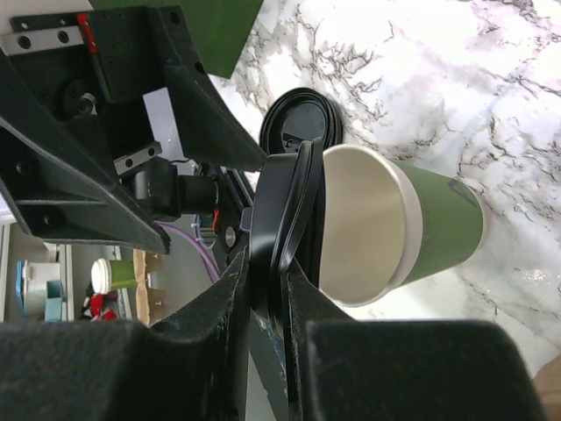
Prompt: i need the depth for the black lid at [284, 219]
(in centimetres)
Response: 12.3 centimetres

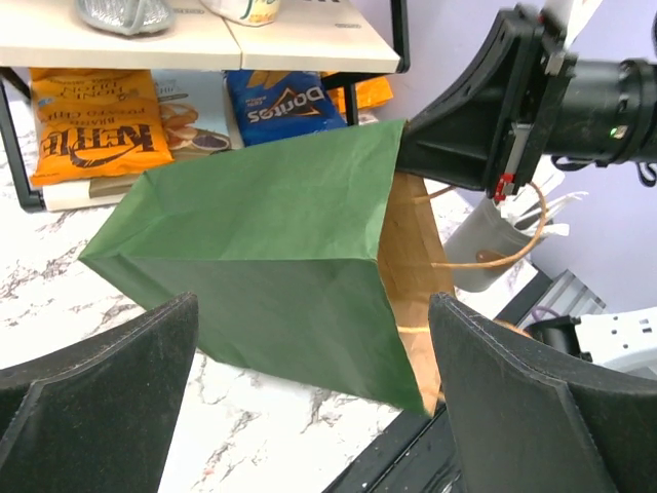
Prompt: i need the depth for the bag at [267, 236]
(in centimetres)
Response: 25.6 centimetres

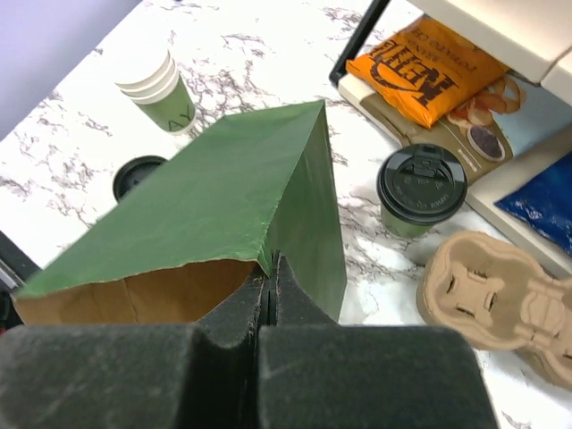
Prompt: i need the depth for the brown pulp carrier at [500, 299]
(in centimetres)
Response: 36.6 centimetres

